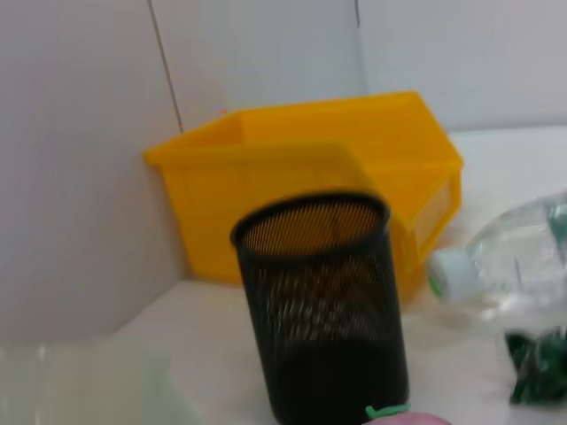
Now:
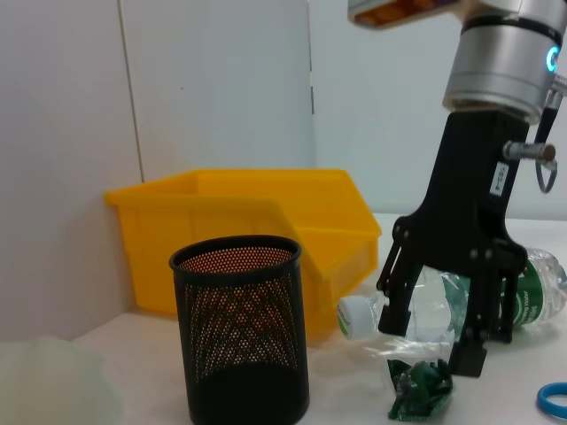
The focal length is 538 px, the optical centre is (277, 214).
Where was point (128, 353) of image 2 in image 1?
[191, 329]
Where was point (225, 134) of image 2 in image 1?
[266, 67]
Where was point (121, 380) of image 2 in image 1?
[188, 363]
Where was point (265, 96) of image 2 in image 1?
[306, 16]
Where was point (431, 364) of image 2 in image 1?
[558, 334]
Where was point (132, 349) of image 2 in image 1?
[195, 323]
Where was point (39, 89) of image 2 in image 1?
[53, 39]
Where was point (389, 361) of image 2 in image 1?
[506, 333]
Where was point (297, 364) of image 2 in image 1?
[394, 346]
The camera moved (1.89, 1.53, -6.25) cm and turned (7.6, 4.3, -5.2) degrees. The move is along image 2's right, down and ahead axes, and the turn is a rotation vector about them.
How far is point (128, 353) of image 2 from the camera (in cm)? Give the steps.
In image 1: (191, 329)
Lens distortion: small
Without the rotation = (191, 329) rotated by (-7.6, -4.3, 5.2) degrees = (131, 398)
Disparity in y = 398 − 353 = 45 px
Pixels from centre = 398 − 214 = 184 px
Depth = (focal length × move down − pixels from centre × move ahead) ÷ disparity = (538 × 1.53 − 184 × (-6.25)) ÷ 45 = (823.14 − (-1150)) ÷ 45 = 1973.14 ÷ 45 = 43.8 cm
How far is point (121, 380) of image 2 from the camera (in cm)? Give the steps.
In image 1: (188, 363)
Lens distortion: small
Without the rotation = (188, 363) rotated by (-7.6, -4.3, 5.2) degrees = (123, 435)
Disparity in y = 435 − 380 = 55 px
Pixels from centre = 435 − 214 = 221 px
Depth = (focal length × move down − pixels from centre × move ahead) ÷ disparity = (538 × 1.53 − 221 × (-6.25)) ÷ 55 = (823.14 − (-1381.25)) ÷ 55 = 2204.39 ÷ 55 = 40.1 cm
